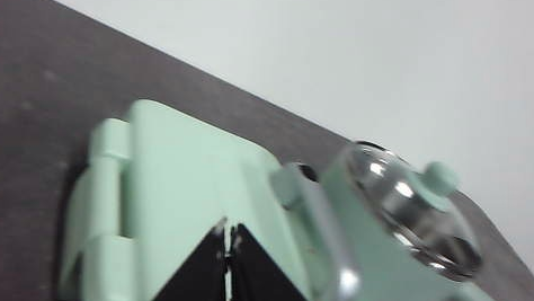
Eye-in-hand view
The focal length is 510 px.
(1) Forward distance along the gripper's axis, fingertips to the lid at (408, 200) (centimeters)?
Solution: 29.5 cm
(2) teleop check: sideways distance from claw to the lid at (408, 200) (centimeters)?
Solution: 15.8 cm right
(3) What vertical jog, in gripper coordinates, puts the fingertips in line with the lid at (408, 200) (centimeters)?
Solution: 15.5 cm down
